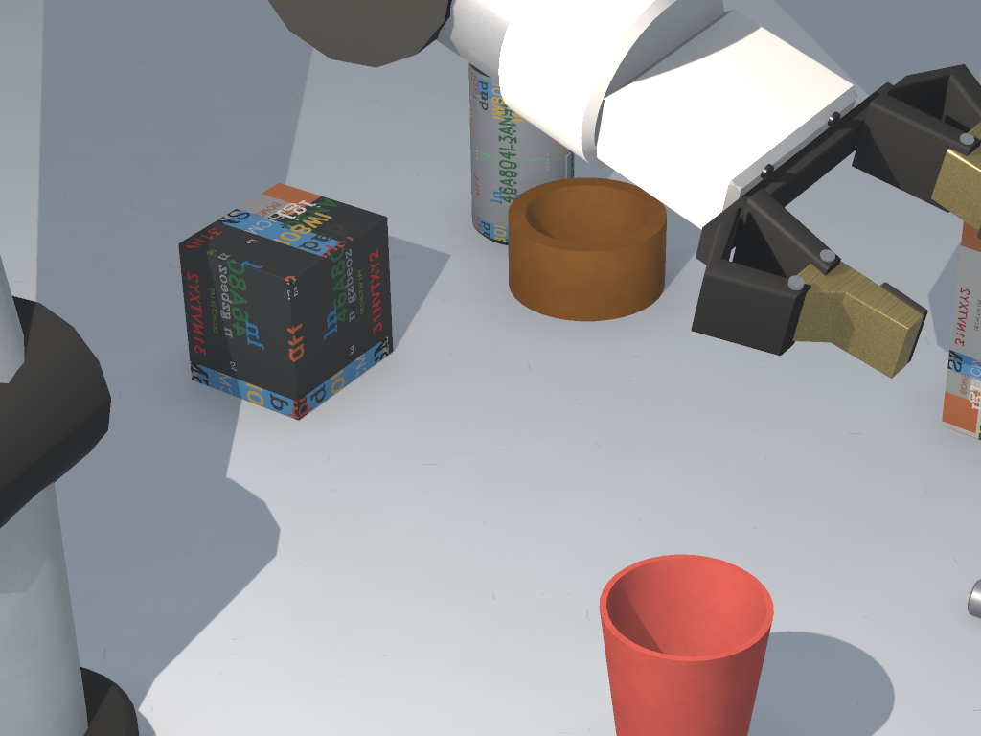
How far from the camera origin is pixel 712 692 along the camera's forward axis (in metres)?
0.94

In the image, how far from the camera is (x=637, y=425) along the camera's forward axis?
126.0 centimetres

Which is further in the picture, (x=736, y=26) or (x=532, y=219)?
(x=532, y=219)

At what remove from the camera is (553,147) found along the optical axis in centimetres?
140.5

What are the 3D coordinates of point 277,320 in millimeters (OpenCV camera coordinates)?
(-118, -26, 1240)

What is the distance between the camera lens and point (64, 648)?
95.7 cm

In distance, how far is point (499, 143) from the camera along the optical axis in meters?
1.40

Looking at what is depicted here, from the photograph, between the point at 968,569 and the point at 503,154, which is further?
the point at 503,154

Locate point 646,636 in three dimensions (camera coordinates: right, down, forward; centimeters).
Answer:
(7.0, 12.0, 100.5)

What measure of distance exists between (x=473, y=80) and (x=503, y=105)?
0.088ft

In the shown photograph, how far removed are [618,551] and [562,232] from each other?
0.32 metres

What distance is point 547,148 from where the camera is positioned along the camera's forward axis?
1.40 meters

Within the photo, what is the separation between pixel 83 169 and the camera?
5.067 feet

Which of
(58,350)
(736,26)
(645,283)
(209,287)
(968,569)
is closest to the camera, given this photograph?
(736,26)

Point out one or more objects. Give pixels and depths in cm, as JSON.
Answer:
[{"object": "box", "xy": [287, 299], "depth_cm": 122.8}]

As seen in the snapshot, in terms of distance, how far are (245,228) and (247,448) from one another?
12.7 cm

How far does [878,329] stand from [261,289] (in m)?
0.64

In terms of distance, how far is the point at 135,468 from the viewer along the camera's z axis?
123.1 centimetres
